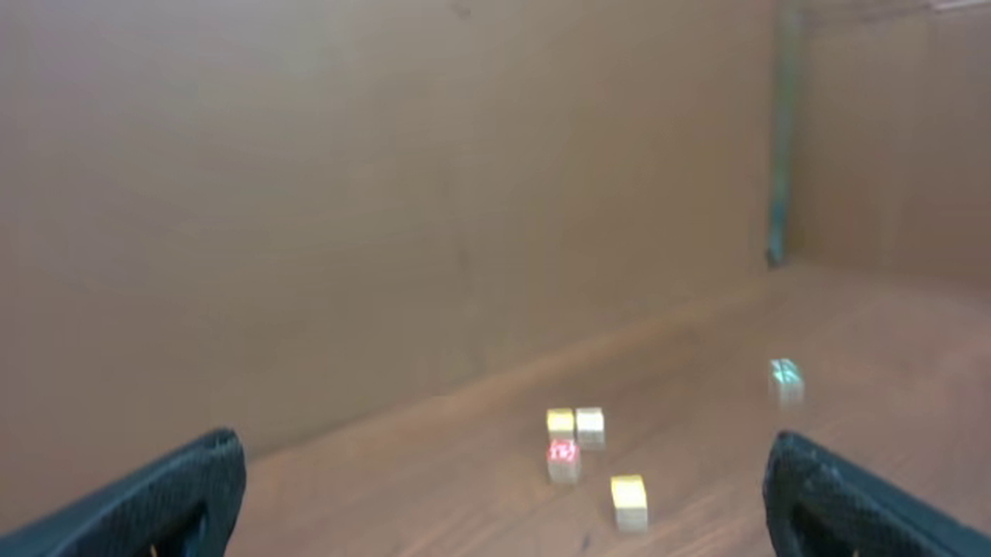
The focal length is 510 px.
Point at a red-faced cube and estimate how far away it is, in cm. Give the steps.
Pixel: (562, 454)
Opposite edges: (563, 440), (563, 481)
Apparent size = 481 - 440 = 41 px
Physical size: about 4.4 cm
Depth = focal length * physical size / apparent size = 510 * 4.4 / 41 = 54.7 cm
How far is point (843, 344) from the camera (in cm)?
70.3
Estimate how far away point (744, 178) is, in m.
0.958
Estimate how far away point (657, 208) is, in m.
0.878
